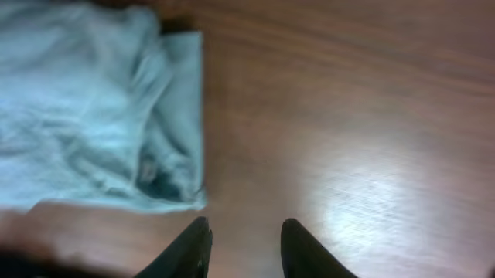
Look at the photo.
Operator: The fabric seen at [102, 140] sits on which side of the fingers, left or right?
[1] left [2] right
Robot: [1] left
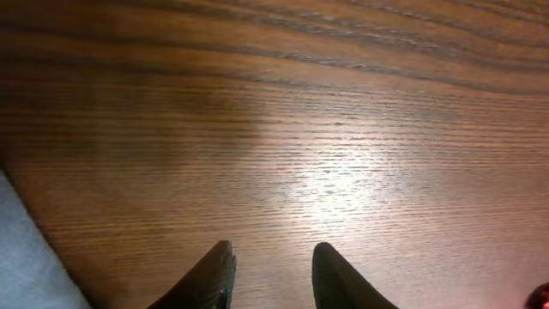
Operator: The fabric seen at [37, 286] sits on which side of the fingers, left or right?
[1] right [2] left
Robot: [2] left
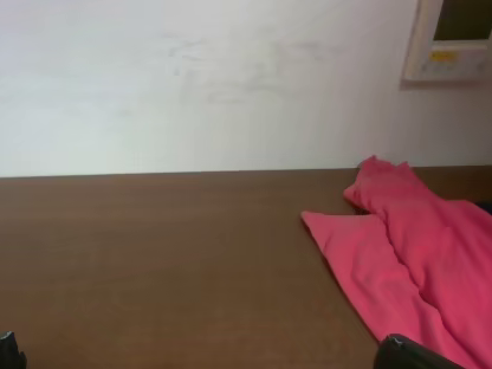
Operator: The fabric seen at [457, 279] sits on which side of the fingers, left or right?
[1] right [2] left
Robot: [1] right
